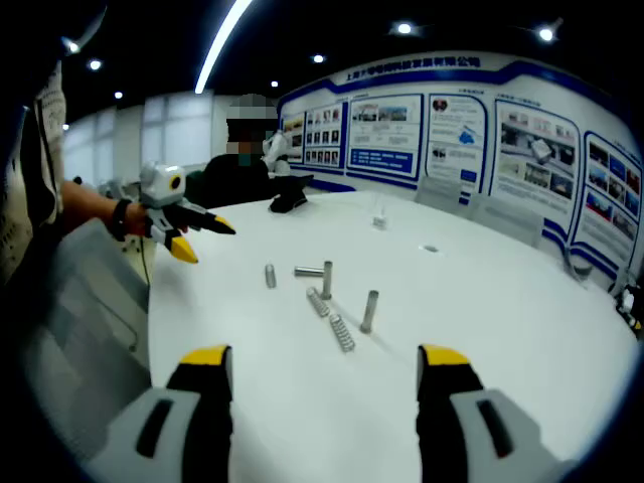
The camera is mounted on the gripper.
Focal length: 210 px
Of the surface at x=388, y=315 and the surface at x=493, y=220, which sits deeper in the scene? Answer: the surface at x=493, y=220
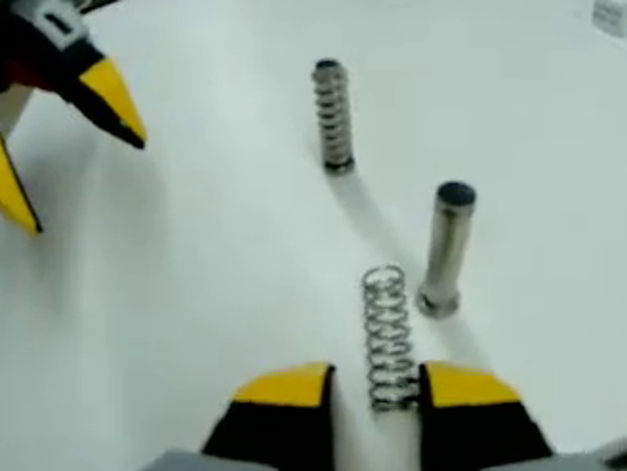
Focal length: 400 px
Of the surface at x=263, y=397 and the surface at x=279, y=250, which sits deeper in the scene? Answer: the surface at x=279, y=250
